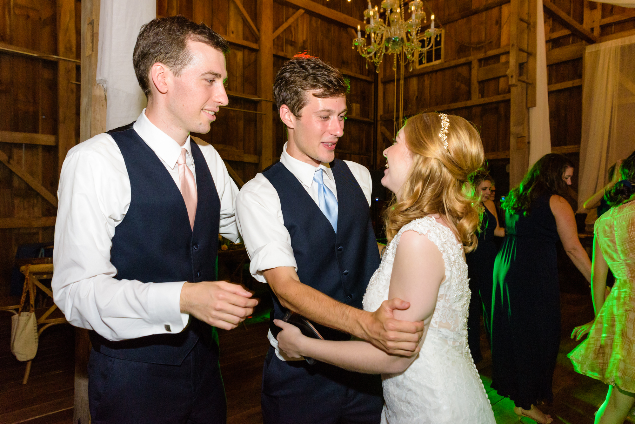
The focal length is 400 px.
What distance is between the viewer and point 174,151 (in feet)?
4.20

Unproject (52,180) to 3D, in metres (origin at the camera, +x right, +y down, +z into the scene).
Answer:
(-3.58, -0.42, 5.38)

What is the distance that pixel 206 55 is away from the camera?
4.23 ft

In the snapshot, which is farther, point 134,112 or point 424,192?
point 134,112

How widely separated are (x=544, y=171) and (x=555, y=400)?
5.44 ft

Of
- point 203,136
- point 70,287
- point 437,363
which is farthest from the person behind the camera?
point 203,136

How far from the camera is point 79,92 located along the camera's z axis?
18.3 feet

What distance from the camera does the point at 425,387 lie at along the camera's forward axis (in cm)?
119

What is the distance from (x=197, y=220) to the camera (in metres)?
1.27

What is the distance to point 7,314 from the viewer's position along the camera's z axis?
462 centimetres

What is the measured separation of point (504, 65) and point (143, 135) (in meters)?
7.24

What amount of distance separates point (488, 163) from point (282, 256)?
698cm

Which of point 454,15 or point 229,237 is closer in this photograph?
point 229,237

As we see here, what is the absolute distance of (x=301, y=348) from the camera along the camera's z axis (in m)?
1.17

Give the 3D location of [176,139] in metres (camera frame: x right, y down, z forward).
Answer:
(-0.46, -0.24, 1.31)

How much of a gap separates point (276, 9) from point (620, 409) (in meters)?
7.64

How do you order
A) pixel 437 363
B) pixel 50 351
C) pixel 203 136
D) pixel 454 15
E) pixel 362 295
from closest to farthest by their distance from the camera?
pixel 437 363
pixel 362 295
pixel 50 351
pixel 203 136
pixel 454 15

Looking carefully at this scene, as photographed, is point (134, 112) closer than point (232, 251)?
Yes

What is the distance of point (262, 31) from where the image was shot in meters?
7.07

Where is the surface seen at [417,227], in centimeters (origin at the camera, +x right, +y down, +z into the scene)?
(29, 4, 114)

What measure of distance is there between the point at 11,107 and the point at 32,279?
3168 mm

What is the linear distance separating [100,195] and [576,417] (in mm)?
3143

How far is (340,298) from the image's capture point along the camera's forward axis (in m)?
1.41
